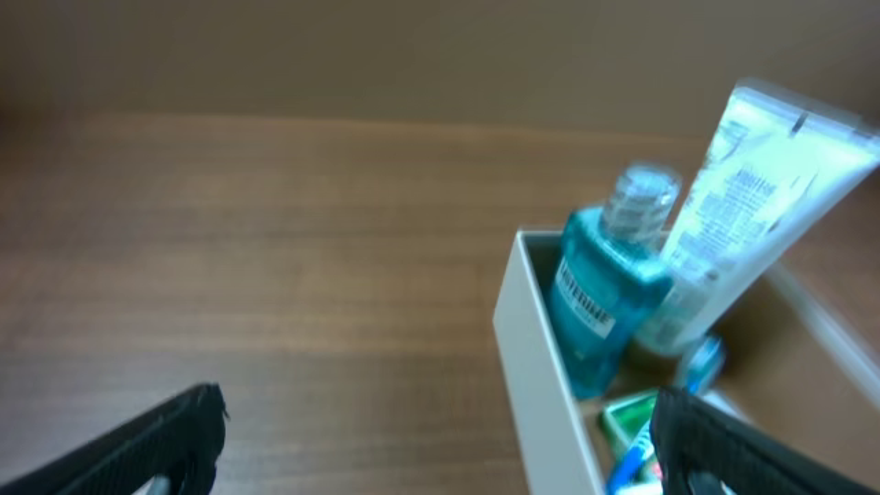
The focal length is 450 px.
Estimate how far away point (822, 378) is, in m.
0.274
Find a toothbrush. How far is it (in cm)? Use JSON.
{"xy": [701, 363], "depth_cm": 30.1}
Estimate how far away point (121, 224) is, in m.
0.430
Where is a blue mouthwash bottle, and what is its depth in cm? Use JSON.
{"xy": [612, 282], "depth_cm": 25.6}
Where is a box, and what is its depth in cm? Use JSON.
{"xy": [799, 380], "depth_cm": 29.1}
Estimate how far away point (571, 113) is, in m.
0.637
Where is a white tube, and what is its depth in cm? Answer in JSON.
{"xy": [792, 153], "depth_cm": 23.6}
